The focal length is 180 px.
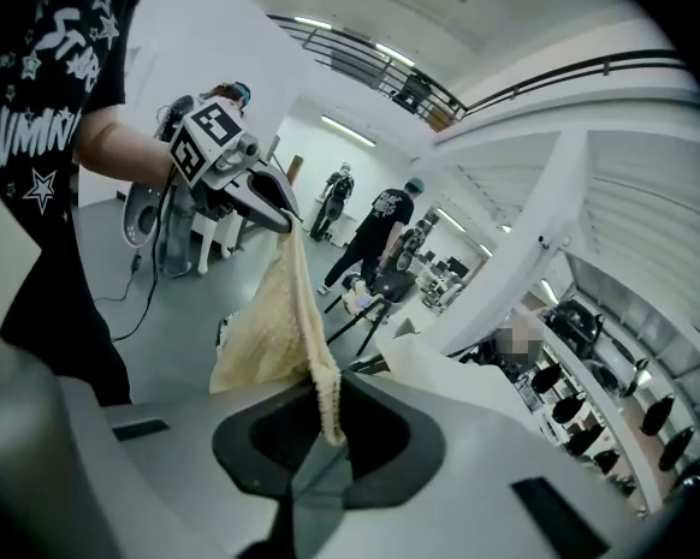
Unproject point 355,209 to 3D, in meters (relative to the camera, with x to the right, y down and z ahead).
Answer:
(0.139, -1.679, 4.239)

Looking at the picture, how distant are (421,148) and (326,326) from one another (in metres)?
3.260

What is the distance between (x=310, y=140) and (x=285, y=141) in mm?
578

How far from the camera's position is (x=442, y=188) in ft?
13.394

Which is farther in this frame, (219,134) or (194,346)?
(194,346)

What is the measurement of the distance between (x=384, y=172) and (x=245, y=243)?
344.2cm

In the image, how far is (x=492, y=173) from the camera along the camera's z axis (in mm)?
2158

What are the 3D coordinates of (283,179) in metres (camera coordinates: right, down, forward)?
(-0.100, -0.153, 0.248)

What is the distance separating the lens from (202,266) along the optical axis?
50.71 inches

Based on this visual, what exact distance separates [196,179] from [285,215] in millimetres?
117

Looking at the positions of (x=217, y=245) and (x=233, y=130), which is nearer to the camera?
(x=233, y=130)

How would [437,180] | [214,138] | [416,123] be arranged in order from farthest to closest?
[437,180] > [416,123] > [214,138]

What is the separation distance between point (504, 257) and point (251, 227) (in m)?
2.895

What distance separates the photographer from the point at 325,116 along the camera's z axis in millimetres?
2881

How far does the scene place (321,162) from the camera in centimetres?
373.0

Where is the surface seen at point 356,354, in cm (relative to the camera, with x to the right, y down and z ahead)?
(6.5, 68.8, 161.1)

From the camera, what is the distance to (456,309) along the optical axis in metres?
1.082

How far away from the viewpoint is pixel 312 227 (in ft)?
12.769

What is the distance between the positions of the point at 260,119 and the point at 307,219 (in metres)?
2.760

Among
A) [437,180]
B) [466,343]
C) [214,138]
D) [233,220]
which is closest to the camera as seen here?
[214,138]

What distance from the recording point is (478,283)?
39.77 inches

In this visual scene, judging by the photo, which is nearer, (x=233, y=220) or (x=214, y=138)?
(x=214, y=138)

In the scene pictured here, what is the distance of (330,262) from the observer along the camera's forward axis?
123.72 inches
